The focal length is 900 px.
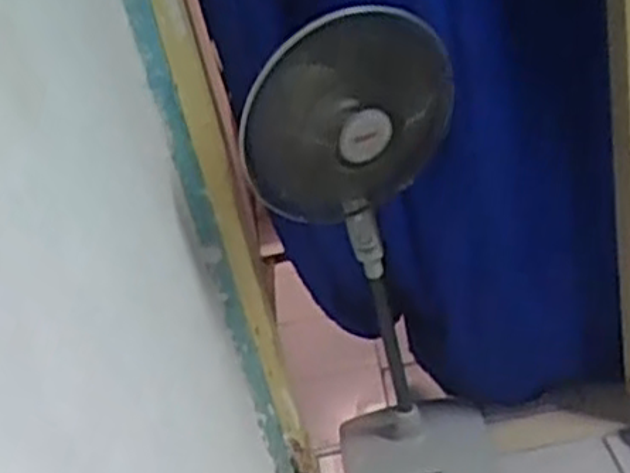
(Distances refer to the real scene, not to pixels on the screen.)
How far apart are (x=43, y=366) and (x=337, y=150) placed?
0.91 meters

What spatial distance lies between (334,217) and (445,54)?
38.3 centimetres

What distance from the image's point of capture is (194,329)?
1.70 metres

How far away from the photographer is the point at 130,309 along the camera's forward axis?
5.626 feet

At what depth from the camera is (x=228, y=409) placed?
1804 millimetres

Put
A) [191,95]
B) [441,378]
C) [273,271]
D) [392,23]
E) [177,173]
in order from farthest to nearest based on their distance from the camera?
1. [273,271]
2. [441,378]
3. [191,95]
4. [177,173]
5. [392,23]

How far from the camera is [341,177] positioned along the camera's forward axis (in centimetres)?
147.3

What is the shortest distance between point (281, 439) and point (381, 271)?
1.474ft

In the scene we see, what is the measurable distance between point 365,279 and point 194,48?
1.854 feet

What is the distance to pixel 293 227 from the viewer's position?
1.70 meters

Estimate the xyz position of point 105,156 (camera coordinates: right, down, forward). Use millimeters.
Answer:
(-385, -147, 1640)

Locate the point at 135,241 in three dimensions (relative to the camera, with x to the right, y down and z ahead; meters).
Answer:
(-0.340, 0.009, 1.690)

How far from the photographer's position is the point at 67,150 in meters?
1.72

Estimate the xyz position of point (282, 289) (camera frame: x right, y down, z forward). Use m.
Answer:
(-0.089, 0.145, 2.457)

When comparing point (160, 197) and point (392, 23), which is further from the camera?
point (160, 197)

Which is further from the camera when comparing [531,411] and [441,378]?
[441,378]

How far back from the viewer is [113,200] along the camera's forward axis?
1662 millimetres

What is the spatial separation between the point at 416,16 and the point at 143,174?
57.2cm

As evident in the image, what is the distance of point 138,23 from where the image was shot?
1.50 meters

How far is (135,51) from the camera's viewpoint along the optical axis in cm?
153.7

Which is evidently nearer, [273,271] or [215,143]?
[215,143]

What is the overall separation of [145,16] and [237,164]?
1.430ft

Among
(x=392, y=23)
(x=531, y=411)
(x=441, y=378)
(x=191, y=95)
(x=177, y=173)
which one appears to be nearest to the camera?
(x=392, y=23)
